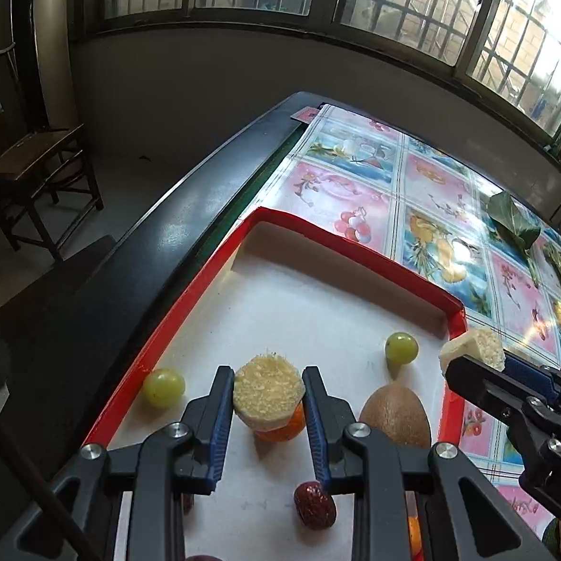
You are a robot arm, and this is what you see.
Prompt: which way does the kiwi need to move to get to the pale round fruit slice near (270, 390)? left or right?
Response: left

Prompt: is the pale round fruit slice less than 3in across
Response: yep

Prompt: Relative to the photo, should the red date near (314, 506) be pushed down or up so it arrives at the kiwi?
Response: up

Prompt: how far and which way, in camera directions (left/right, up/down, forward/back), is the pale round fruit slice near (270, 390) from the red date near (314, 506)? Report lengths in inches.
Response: left: 1.0, then up: 3.1, then back: 0.8

